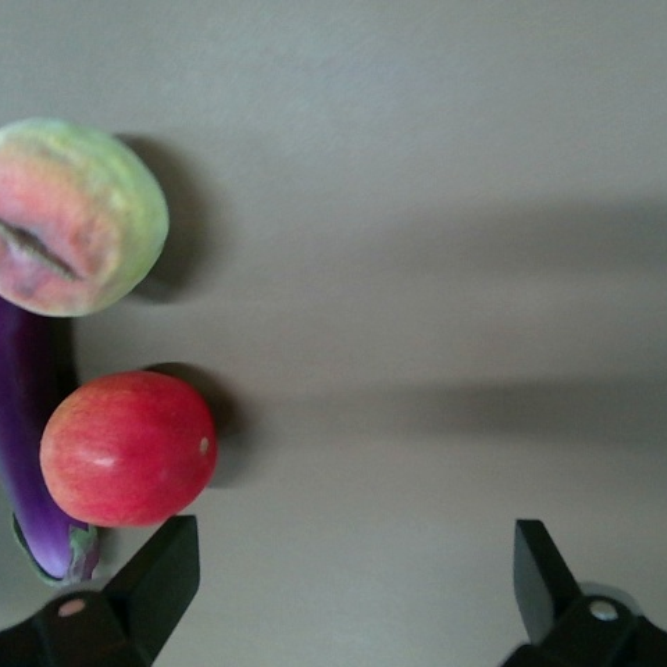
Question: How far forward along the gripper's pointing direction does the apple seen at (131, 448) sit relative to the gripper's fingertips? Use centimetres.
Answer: Roughly 7.8 centimetres

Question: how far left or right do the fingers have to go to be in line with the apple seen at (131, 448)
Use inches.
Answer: Left: 4.2 inches

